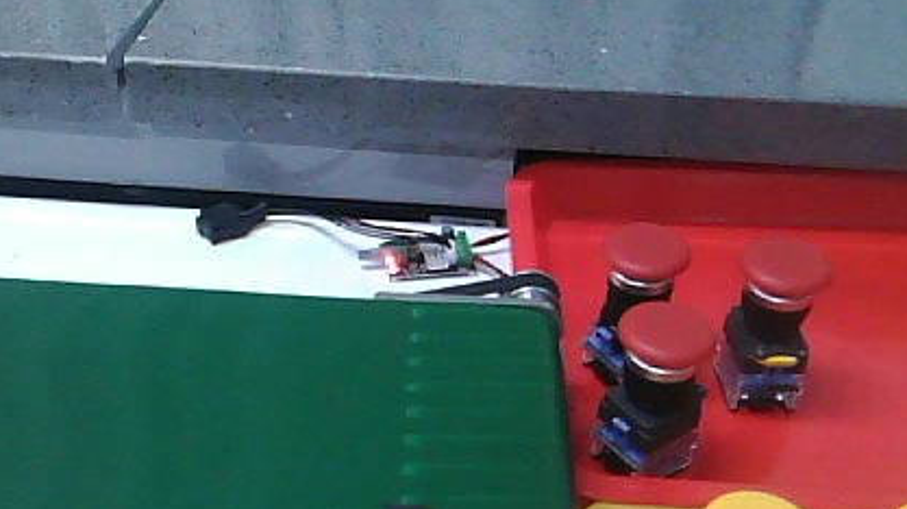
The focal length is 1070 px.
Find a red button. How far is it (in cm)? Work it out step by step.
Position in the image: (647, 253)
Edge pixels: (605, 252), (688, 252)
Apparent span = 688 - 605 = 83 px
True span ≈ 3.5 cm
Distance from the camera = focal length * true span / apparent span = 1070 * 3.5 / 83 = 45.1 cm
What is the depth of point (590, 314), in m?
0.550
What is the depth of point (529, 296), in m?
0.456
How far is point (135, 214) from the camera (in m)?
0.635
